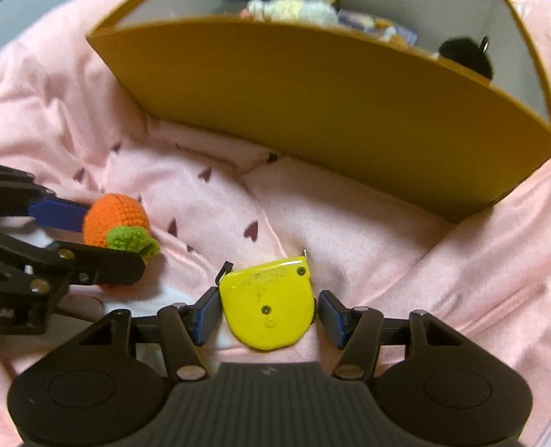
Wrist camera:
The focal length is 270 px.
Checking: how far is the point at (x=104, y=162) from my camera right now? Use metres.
0.189m.
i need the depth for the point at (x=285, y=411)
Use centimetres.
4.2cm.
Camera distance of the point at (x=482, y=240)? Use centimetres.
10.9cm.
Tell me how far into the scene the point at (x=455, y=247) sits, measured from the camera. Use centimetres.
11.9cm.
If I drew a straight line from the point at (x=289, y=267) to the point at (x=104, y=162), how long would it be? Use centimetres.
18.0cm.
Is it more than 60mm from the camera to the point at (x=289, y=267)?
Yes.
